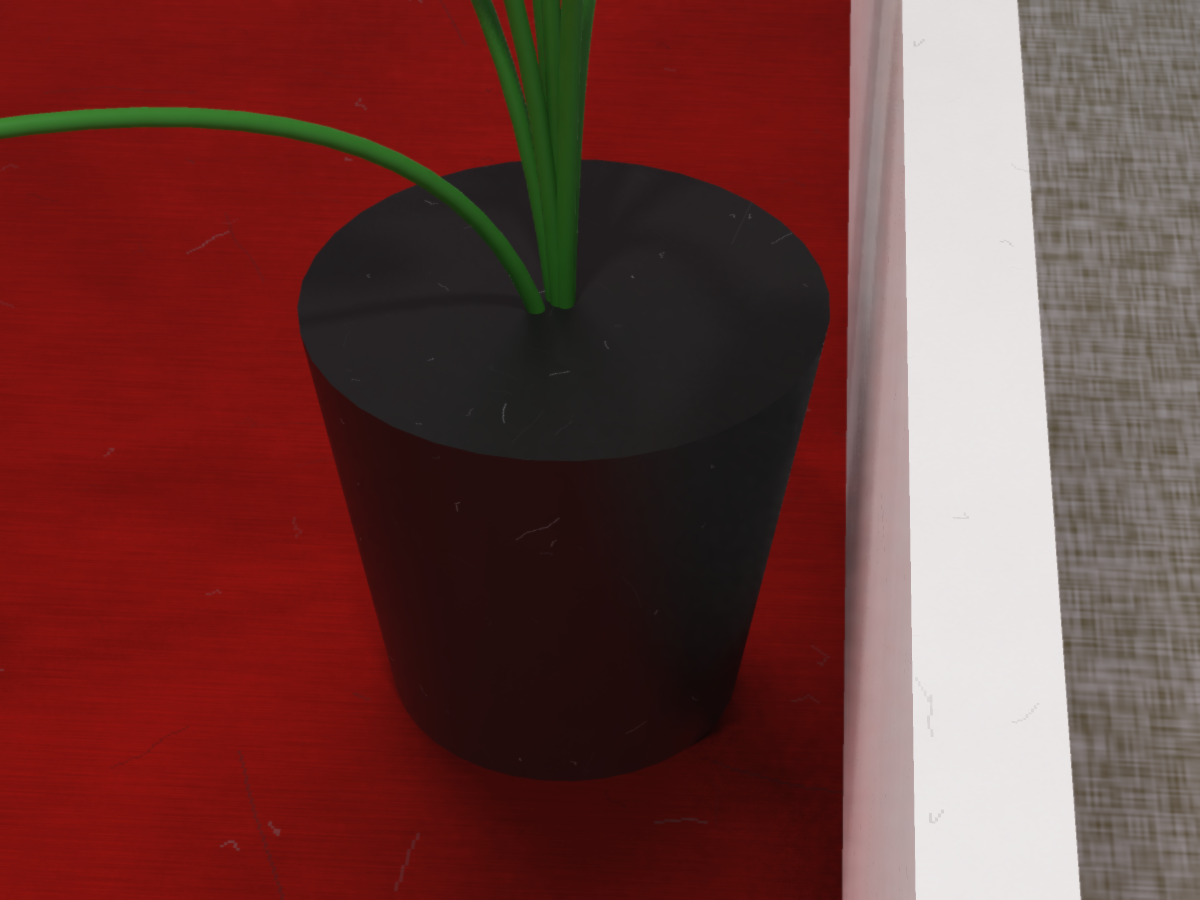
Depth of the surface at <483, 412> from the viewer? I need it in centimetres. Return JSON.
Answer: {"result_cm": 69.6}
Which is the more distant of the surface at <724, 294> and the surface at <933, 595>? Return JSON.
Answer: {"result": "surface at <724, 294>"}
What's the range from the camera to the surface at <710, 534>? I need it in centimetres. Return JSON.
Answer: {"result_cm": 71.5}
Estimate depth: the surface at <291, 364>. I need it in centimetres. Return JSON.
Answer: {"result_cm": 88.9}
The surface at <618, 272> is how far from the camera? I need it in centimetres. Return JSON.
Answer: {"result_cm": 73.8}
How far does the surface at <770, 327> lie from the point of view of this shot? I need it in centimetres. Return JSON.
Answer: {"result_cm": 72.1}
